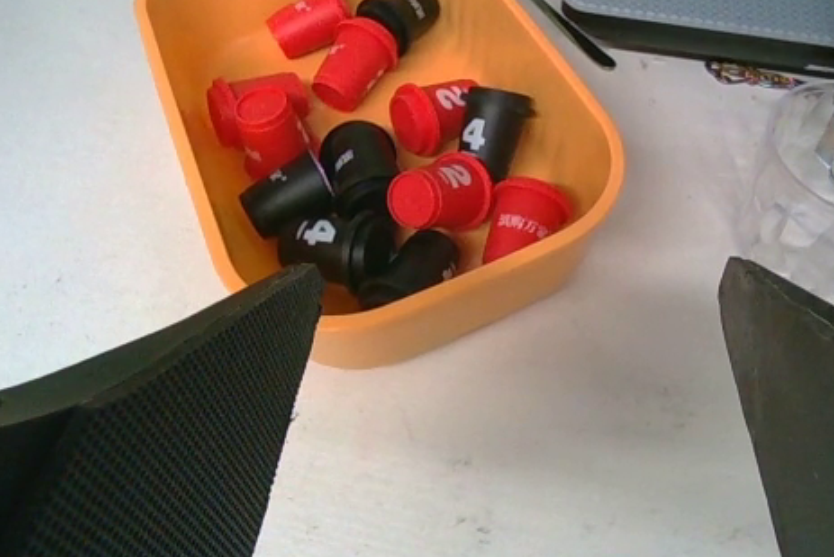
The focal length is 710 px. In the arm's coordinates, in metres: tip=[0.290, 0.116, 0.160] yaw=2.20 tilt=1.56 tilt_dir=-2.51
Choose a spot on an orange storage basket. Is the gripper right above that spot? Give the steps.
Orange storage basket: at (204, 2)
Spot straight below the gripper: (499, 498)
Error right in the picture ≈ -0.161 m
Error up in the picture ≈ 0.233 m
Picture right, in the arm's axes = (cos(yaw), sin(yaw)) = (cos(2.20), sin(2.20)) = (-0.589, 0.808)
Picture up, in the arm's axes = (-sin(yaw), cos(yaw)) = (-0.808, -0.589)
Move = error right × picture right + error up × picture up = -0.161 × (-0.589, 0.808) + 0.233 × (-0.808, -0.589) = (-0.093, -0.267) m
Target = tip + move = (0.290, 0.116) + (-0.093, -0.267) = (0.197, -0.151) m
Length of the move = √((-0.093)² + (-0.267)²) = 0.283 m
Lined up (within 0.02 m)? 0.283 ≥ 0.02, so no
